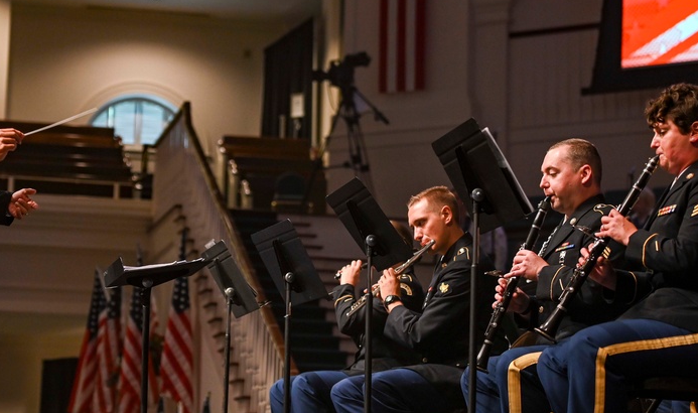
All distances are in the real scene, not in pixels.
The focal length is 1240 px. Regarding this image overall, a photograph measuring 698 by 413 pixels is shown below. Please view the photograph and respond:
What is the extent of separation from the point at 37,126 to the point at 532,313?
11933 mm

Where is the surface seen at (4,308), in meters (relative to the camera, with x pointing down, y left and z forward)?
(1.11, 3.72, 13.21)

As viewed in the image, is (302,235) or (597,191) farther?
(302,235)

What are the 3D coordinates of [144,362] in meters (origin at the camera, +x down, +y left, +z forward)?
(0.60, 0.79, 4.73)

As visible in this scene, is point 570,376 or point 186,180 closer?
point 570,376

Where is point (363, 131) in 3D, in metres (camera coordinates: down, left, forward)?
(-0.85, -0.16, 14.03)

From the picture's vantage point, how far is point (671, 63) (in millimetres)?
12094

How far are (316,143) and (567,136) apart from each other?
4771 mm

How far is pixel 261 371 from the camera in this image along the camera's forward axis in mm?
8959

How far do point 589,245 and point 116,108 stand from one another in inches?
611

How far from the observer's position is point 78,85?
18656 mm

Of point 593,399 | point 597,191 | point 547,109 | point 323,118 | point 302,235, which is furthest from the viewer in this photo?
point 323,118

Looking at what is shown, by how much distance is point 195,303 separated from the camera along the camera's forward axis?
1131 cm

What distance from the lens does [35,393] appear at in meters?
17.4

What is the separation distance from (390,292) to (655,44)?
26.9 feet

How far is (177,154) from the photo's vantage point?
1303cm

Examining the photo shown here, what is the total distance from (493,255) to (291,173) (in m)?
2.98

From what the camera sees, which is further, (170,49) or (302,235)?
(170,49)

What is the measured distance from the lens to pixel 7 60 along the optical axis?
51.8 ft

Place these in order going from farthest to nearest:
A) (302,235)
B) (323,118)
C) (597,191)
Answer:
(323,118), (302,235), (597,191)

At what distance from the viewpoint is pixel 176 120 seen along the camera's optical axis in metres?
13.1

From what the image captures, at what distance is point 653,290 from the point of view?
4010 mm

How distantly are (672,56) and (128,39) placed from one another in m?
9.47
